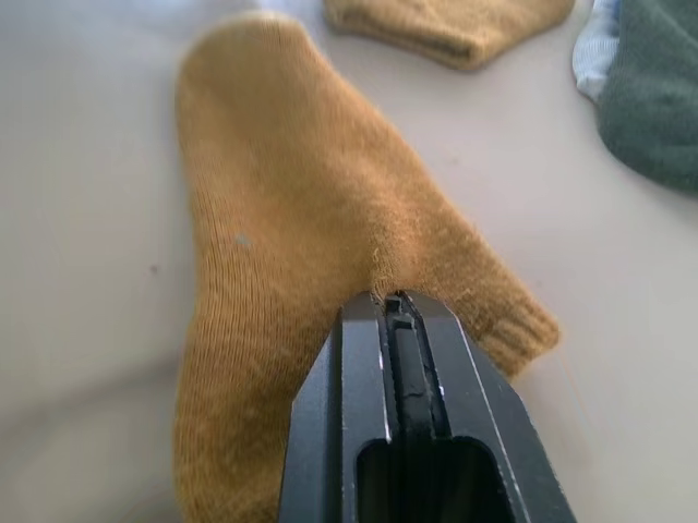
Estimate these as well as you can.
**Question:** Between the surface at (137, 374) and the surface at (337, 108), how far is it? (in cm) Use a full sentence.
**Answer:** As the crow flies, the surface at (337, 108) to the surface at (137, 374) is 8.9 centimetres.

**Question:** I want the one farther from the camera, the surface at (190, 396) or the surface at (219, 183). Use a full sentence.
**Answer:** Of the surface at (190, 396) and the surface at (219, 183), the one with the larger depth is the surface at (219, 183).

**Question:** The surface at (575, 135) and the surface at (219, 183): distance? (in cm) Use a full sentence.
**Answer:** A straight line from the surface at (575, 135) to the surface at (219, 183) would be 15.1 centimetres long.

